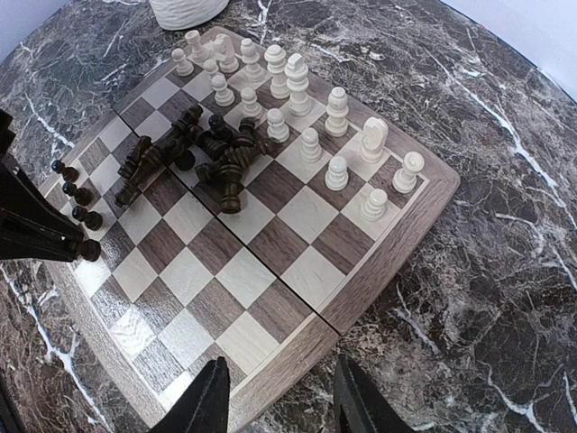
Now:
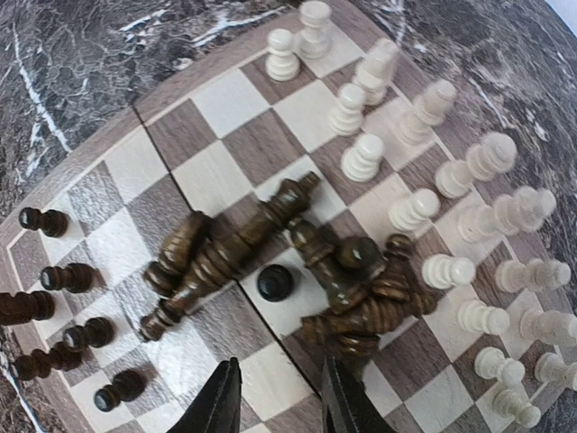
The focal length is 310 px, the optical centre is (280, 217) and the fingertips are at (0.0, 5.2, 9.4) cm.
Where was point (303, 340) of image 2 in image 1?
[203, 186]
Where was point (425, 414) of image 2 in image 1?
[297, 222]
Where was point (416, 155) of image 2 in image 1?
[259, 85]
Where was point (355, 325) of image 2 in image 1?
[222, 160]
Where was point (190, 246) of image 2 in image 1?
[140, 149]
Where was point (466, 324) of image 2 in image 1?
[309, 159]
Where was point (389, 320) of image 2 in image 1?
[241, 155]
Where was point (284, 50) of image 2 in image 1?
[179, 58]
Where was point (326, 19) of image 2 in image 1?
[197, 37]
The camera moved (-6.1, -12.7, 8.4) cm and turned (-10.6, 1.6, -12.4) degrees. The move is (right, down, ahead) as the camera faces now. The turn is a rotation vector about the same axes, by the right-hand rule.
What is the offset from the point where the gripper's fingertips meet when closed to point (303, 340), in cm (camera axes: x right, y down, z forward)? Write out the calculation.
Same point in image 1: (203, 186)
Lens distortion: small
Without the rotation = (203, 186) rotated by (10.6, -1.6, 12.4) degrees = (206, 108)
Disparity in y = 108 - 340 = -232 px
Pixels from centre = 108 - 217 = -109 px
Depth = (focal length * move down - pixels from centre * move ahead) / disparity = (310 * (-12.7) - (-109) * 8.4) / (-232) = (-3937 - (-915.6)) / (-232) = -3021.4 / (-232) = 13.0 cm
Right of the camera ≈ 1.0 cm
Down from the camera ≈ 5.5 cm
From the fingertips = (right, down, depth) - fingertips = (1.0, 5.5, 13.0) - (0.0, 5.2, 9.4) = (1.0, 0.3, 3.6) cm
Between the fingers? no
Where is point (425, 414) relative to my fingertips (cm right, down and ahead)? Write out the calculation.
Same point in image 1: (297, 222)
Lens distortion: too large to triangulate
Estimated depth ≈ 11.7 cm
Right of the camera ≈ 7.0 cm
Down from the camera ≈ 9.5 cm
From the fingertips = (right, down, depth) - fingertips = (7.0, 9.5, 11.7) - (0.0, 5.2, 9.4) = (7.0, 4.3, 2.3) cm
Between the fingers? no
